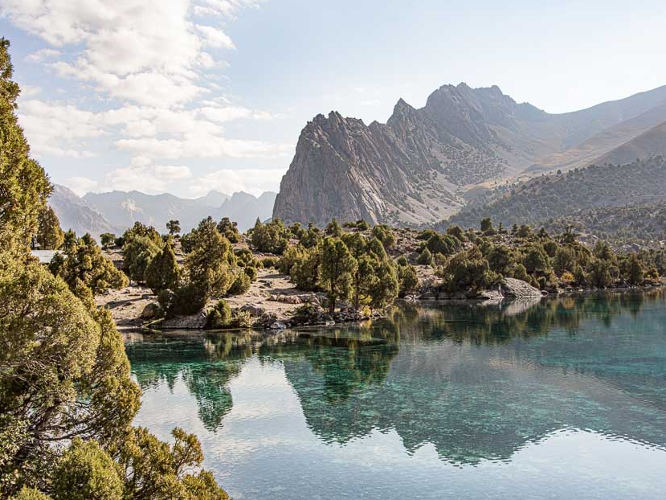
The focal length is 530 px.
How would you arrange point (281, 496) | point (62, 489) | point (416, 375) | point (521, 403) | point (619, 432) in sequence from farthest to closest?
point (416, 375) > point (521, 403) > point (619, 432) > point (281, 496) > point (62, 489)

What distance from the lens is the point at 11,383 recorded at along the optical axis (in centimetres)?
1461

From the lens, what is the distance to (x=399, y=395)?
123 ft

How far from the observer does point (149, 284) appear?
71.8 meters

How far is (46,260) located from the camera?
255ft

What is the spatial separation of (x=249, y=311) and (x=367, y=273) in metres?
18.2

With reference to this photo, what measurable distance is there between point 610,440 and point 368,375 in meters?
20.2

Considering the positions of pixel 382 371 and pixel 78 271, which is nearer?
pixel 382 371

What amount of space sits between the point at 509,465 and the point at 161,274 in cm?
5571

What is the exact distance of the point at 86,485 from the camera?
1256 centimetres

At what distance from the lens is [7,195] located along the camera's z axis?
12.1 metres

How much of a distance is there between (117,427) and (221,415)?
755 inches

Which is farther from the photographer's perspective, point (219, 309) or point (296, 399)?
point (219, 309)

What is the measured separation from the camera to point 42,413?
14891mm

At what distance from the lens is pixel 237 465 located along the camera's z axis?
84.2 feet

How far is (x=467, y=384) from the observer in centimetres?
4024

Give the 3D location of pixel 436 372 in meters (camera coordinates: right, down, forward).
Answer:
(8.86, 10.46, 44.36)

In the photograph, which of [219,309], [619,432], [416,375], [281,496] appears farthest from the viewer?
[219,309]

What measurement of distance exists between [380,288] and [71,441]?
65.1 metres

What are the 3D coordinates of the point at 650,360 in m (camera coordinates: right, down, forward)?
(29.49, 10.27, 47.30)

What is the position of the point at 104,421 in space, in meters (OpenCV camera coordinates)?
(-6.43, 4.85, 15.18)

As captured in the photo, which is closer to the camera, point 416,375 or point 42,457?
point 42,457

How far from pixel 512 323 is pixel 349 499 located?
56027 mm
